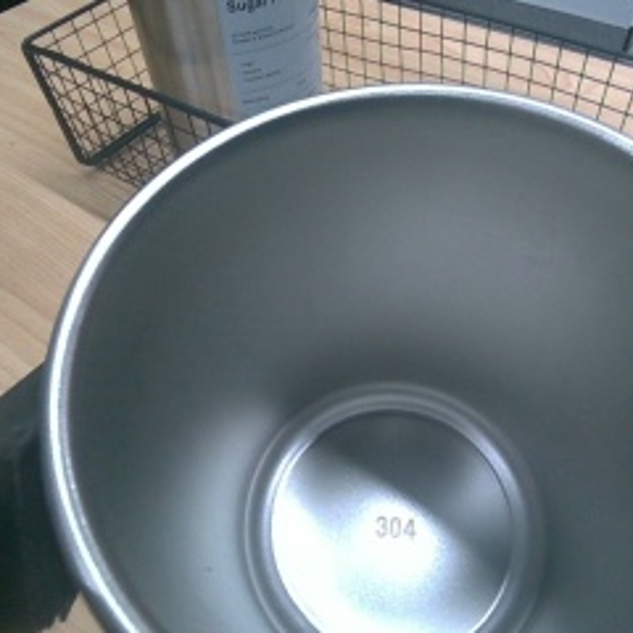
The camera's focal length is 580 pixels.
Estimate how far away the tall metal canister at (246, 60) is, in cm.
26.7
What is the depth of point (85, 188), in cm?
33.9
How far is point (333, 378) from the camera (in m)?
0.118
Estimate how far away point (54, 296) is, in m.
0.287
